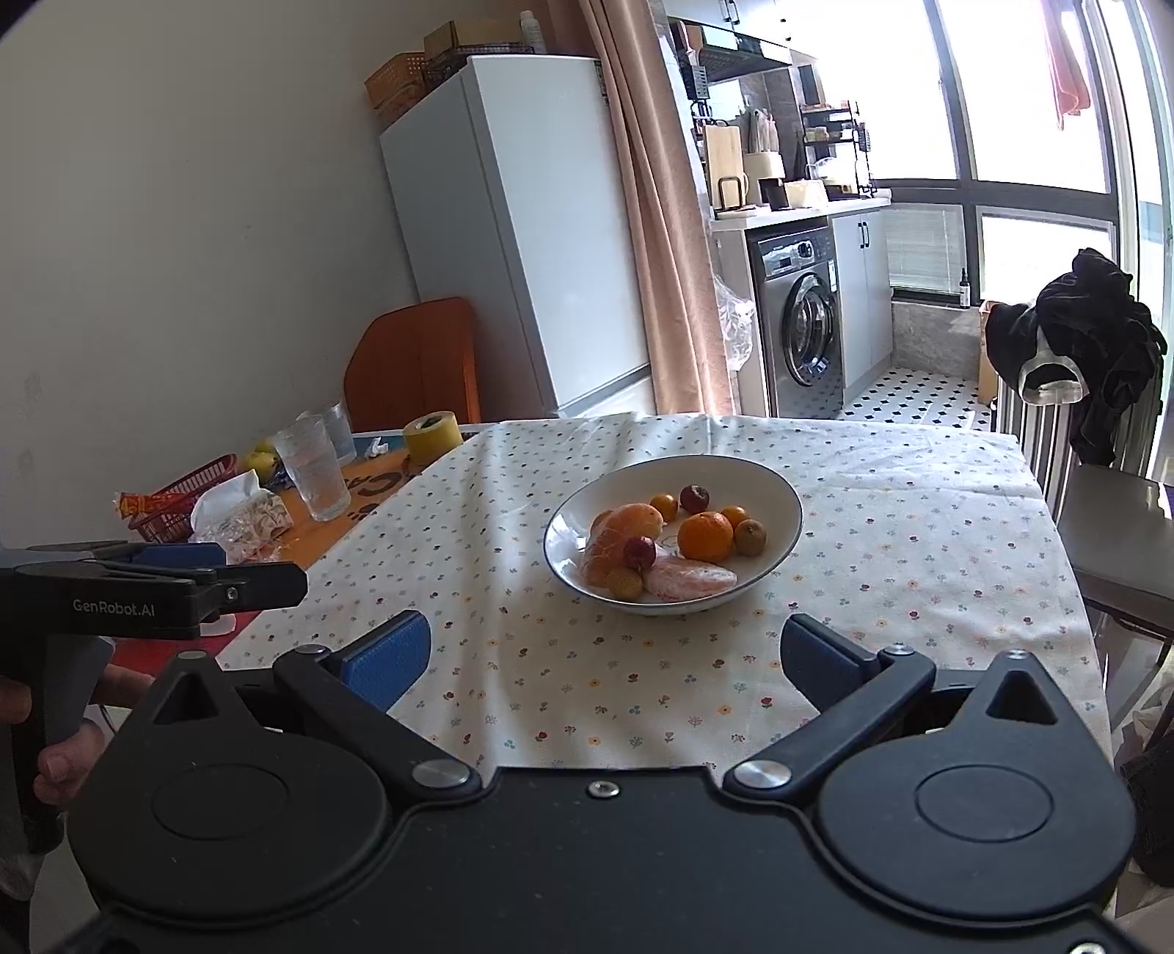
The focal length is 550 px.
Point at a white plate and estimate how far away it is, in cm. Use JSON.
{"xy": [735, 481], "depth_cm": 47.6}
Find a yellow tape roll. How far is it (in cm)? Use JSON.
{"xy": [430, 435], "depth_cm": 72.1}
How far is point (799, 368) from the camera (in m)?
1.898
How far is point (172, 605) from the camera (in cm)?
14.0
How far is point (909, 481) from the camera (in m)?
0.456
